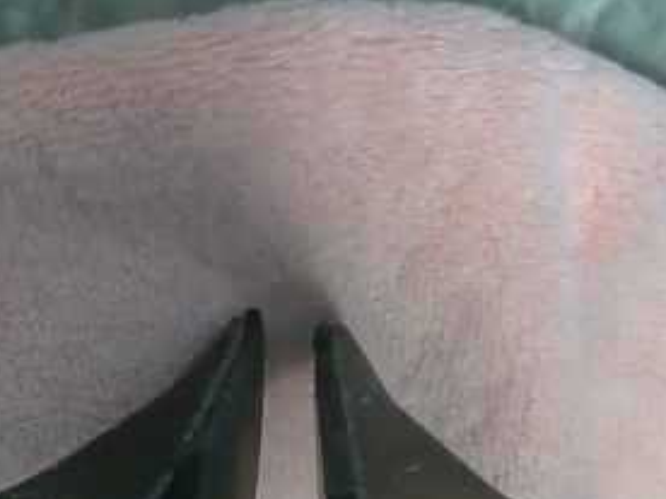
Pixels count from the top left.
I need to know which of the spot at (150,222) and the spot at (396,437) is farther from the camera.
The spot at (150,222).
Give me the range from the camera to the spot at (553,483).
Approximately 203 millimeters.
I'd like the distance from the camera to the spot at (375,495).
Approximately 81 millimeters.
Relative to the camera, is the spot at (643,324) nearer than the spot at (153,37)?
No.
